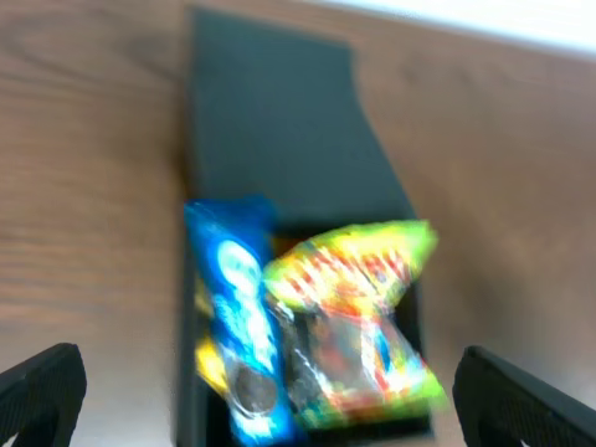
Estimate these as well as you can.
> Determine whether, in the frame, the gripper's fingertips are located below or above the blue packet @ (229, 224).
below
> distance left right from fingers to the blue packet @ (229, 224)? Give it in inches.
left 1.0 inches
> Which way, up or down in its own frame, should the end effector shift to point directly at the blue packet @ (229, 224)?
down
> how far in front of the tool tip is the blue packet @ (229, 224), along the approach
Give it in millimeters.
171 millimeters
